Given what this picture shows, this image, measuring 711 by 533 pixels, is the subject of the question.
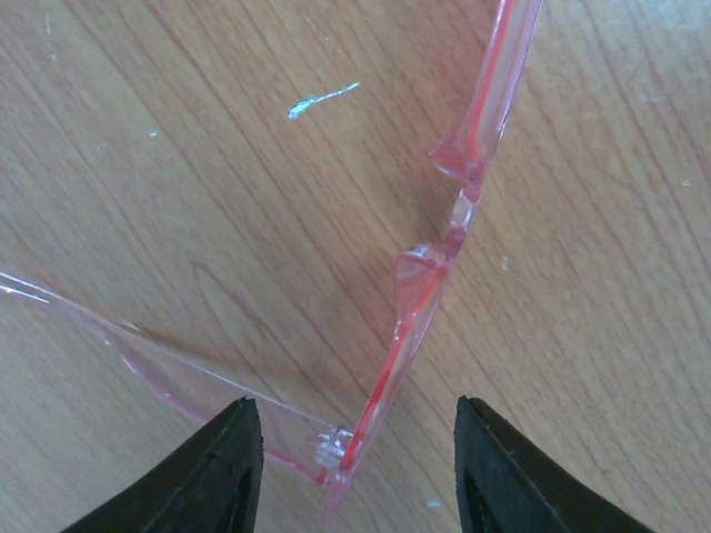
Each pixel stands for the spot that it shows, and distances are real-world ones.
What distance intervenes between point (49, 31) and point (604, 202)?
0.481ft

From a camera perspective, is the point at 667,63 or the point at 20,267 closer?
the point at 667,63

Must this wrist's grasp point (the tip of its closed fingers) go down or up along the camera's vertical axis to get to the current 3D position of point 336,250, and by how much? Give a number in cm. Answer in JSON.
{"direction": "up", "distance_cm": 4.0}

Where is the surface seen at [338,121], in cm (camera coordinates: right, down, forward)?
(-0.3, -3.6, 10.7)

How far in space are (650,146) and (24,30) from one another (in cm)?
15.8

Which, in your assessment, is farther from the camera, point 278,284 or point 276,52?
point 278,284

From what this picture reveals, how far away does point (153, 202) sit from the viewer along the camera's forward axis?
0.122 m

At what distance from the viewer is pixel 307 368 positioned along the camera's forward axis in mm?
132

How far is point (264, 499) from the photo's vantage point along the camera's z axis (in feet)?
0.501

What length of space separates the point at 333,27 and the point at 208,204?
56mm

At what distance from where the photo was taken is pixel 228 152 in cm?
11.4

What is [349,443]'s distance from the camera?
0.139 m

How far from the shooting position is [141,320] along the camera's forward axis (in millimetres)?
136

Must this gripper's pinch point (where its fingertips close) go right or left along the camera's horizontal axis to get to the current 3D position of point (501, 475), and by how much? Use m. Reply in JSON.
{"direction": "right", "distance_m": 0.022}

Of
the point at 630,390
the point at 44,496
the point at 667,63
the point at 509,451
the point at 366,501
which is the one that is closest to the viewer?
the point at 509,451

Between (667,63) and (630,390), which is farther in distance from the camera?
(630,390)

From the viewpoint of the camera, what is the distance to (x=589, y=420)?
123mm

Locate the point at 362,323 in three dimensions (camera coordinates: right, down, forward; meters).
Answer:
(0.003, 0.016, 0.124)

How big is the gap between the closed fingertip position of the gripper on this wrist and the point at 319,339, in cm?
3.7

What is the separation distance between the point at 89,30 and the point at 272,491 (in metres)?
0.150

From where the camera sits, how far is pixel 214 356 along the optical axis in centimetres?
13.6

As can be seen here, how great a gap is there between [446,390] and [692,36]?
0.102 meters

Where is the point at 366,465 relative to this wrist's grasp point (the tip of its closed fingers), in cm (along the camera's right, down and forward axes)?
(0.3, 3.0, 4.6)

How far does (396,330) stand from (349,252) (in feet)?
0.085

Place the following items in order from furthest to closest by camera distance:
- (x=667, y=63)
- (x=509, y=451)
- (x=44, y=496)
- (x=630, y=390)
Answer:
(x=44, y=496), (x=630, y=390), (x=667, y=63), (x=509, y=451)

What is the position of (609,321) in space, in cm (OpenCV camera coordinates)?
(6.7, 1.4, 11.3)

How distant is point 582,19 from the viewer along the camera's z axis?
0.092 meters
